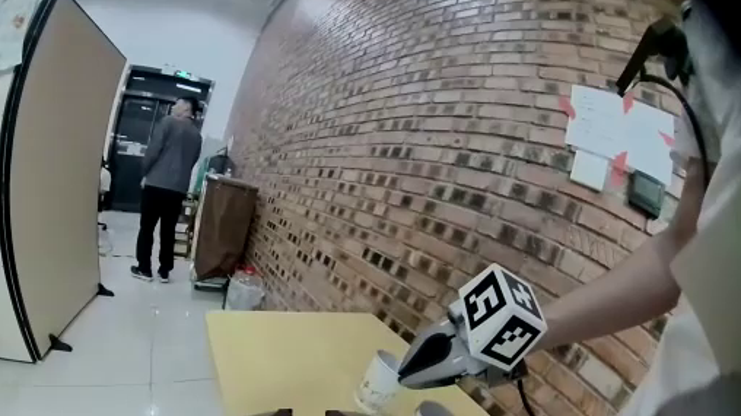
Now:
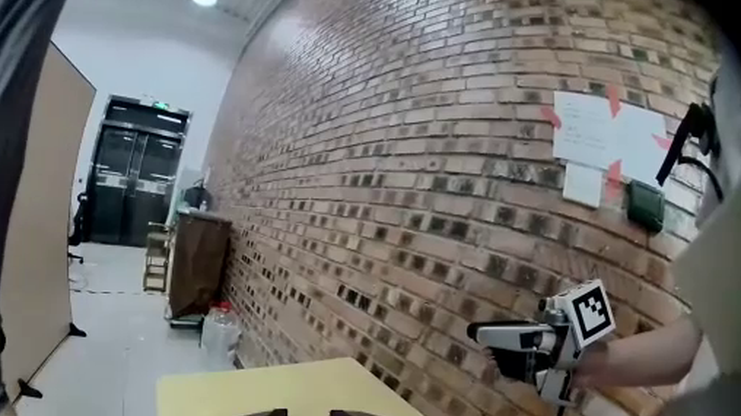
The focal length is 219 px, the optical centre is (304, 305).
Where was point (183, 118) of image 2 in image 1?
[204, 87]
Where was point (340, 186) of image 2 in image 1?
[369, 156]
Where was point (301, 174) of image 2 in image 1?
[330, 144]
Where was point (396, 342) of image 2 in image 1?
[414, 299]
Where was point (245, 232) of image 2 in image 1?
[271, 199]
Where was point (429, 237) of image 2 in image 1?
[450, 206]
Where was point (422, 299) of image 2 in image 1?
[440, 262]
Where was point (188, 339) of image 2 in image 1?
[213, 300]
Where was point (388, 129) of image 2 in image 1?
[418, 106]
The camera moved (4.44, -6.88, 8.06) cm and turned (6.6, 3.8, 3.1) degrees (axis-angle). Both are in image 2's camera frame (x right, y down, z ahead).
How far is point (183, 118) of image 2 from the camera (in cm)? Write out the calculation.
In image 1: (204, 87)
Lens distortion: too large to triangulate
Depth ≈ 359.2 cm
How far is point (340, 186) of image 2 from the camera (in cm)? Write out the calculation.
In image 1: (369, 156)
Lens distortion: too large to triangulate
Depth ≈ 85.3 cm
